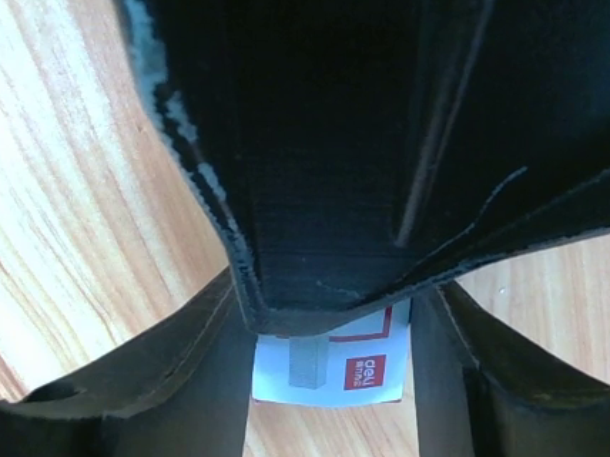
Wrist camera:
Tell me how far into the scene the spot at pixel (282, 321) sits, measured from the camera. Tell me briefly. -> The spot at pixel (282, 321) sits 102 millimetres from the camera.
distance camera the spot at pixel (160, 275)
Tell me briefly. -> Seen from the camera, the spot at pixel (160, 275) lies at a depth of 151 millimetres.
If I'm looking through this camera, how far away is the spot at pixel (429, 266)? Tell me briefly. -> The camera sees the spot at pixel (429, 266) at a depth of 82 millimetres.
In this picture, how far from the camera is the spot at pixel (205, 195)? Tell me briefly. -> The estimated depth of the spot at pixel (205, 195) from the camera is 62 millimetres.
